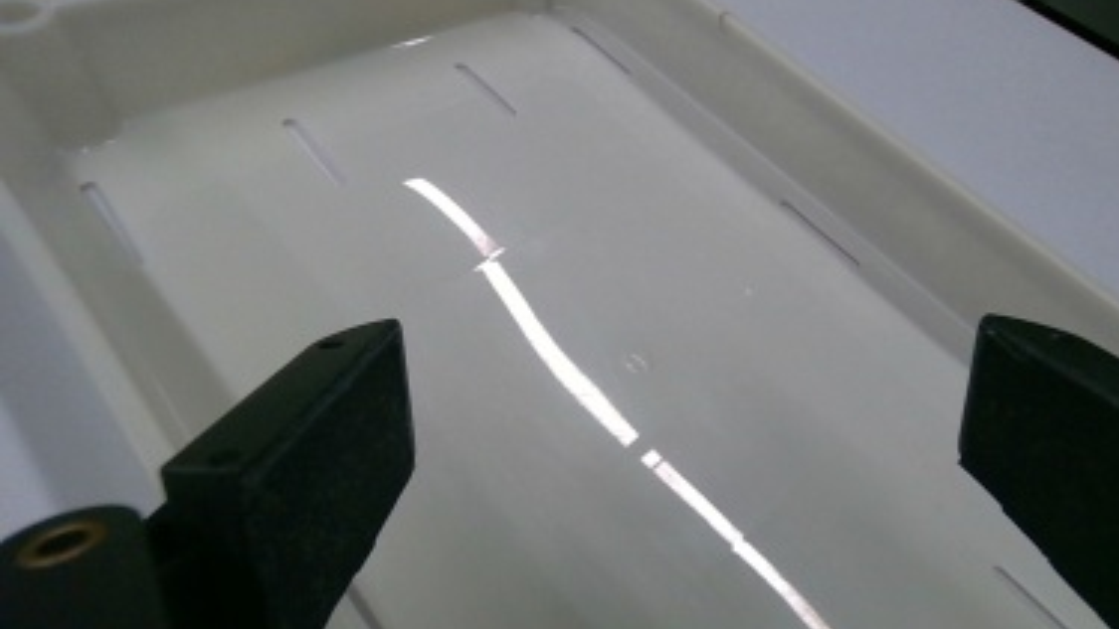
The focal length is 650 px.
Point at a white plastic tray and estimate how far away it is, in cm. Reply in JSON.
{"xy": [464, 138], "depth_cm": 21.9}
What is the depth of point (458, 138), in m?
0.218
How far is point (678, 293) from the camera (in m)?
0.201
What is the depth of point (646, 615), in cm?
14.6
